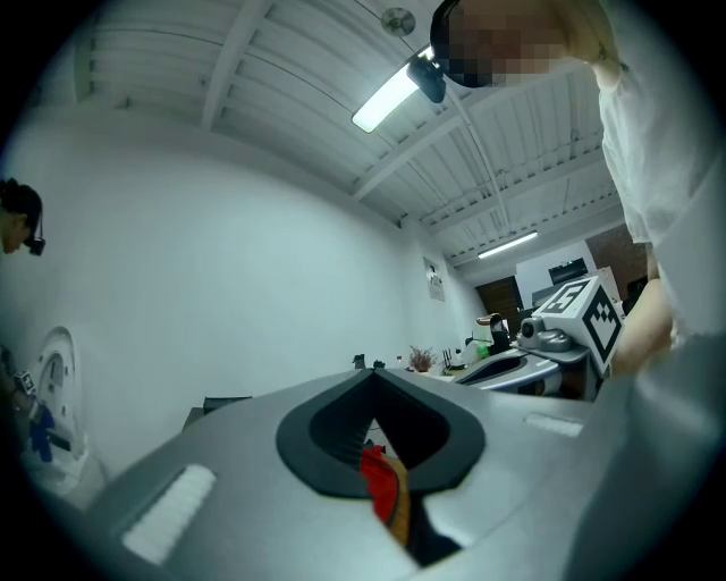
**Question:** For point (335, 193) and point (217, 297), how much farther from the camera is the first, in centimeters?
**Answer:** 93

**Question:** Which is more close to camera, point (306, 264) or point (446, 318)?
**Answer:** point (306, 264)

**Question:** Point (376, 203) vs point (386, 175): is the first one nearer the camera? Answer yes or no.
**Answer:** no

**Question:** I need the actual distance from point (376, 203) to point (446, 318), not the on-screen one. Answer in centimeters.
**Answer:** 182

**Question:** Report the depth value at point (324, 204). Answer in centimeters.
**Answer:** 154

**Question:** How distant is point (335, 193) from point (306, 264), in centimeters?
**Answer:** 98

